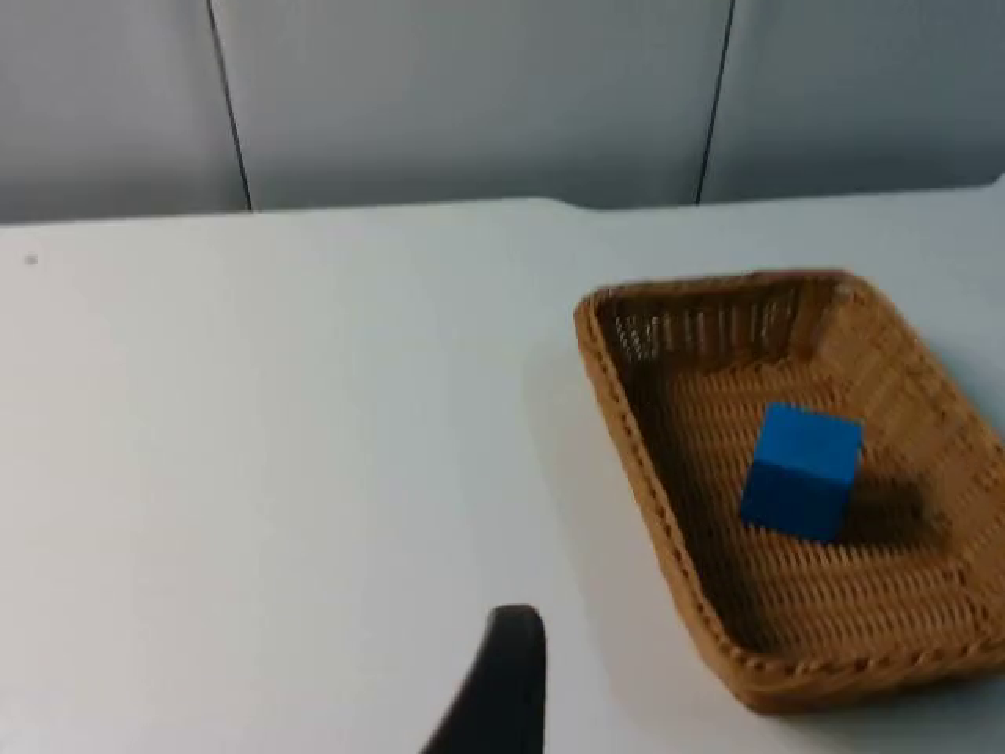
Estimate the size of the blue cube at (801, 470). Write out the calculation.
Real span ≈ 6.8 cm
Edge pixels: (785, 532), (818, 413)
Span in pixels = sqrt((818 - 785)^2 + (532 - 413)^2) = 123 px
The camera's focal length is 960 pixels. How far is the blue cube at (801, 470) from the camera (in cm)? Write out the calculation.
Distance = focal length * real span / span in pixels = 960 * 6.8 / 123 = 53.1 cm
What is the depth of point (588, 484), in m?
0.581
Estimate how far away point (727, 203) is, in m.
0.925
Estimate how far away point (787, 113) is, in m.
0.864
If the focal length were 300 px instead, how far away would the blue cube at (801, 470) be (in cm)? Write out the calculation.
Distance = focal length * real span / span in pixels = 300 * 6.8 / 123 = 16.6 cm
